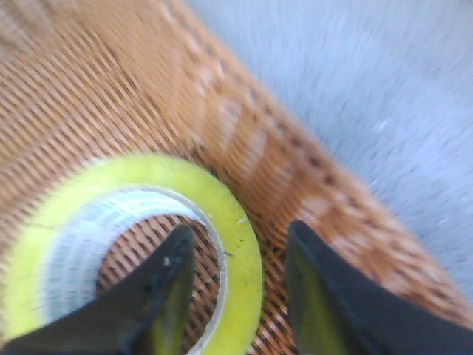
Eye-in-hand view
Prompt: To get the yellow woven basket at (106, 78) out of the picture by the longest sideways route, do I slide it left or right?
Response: right

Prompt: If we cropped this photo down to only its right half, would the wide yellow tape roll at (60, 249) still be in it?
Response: no

